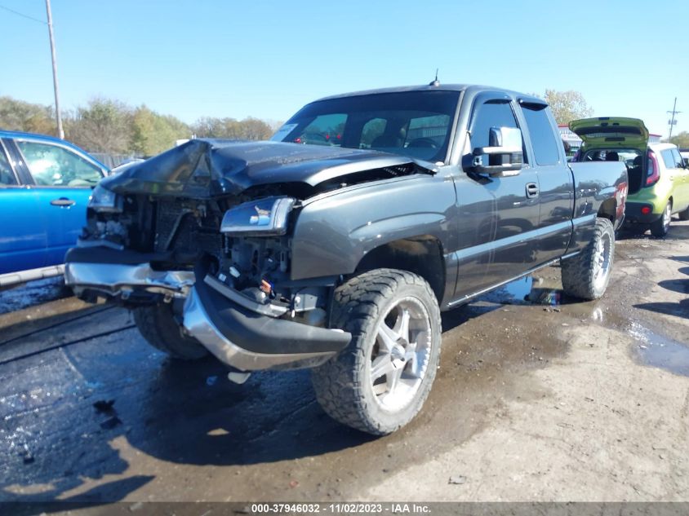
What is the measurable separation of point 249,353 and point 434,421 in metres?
1.41

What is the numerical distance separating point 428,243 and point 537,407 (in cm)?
130

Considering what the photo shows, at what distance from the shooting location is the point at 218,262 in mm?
2866

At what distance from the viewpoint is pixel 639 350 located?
173 inches

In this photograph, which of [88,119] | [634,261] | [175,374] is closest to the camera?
[175,374]

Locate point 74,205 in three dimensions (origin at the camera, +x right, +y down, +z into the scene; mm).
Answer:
(-2970, -576, 5666)

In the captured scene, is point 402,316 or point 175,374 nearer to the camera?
point 402,316

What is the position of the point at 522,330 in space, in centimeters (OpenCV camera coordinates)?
(168, 69, 485)

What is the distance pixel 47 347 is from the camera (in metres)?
4.33

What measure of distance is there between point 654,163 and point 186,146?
972 centimetres

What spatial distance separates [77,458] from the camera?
2.78 meters

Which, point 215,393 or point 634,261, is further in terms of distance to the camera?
point 634,261

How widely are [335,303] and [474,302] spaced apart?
3.40 meters

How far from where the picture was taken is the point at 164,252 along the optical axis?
309 cm

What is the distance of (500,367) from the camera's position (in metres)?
4.01

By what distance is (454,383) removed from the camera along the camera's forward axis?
12.1 feet

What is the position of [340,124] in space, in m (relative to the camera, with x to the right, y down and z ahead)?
(-0.03, -1.10, 4.21)

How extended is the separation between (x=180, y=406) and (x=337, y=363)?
132cm

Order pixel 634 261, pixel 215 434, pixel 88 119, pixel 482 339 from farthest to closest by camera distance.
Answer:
pixel 88 119 → pixel 634 261 → pixel 482 339 → pixel 215 434

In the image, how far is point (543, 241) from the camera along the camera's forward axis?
444cm

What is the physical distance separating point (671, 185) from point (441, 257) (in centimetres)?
923

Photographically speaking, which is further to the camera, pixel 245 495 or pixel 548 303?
pixel 548 303

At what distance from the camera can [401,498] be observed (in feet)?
8.08
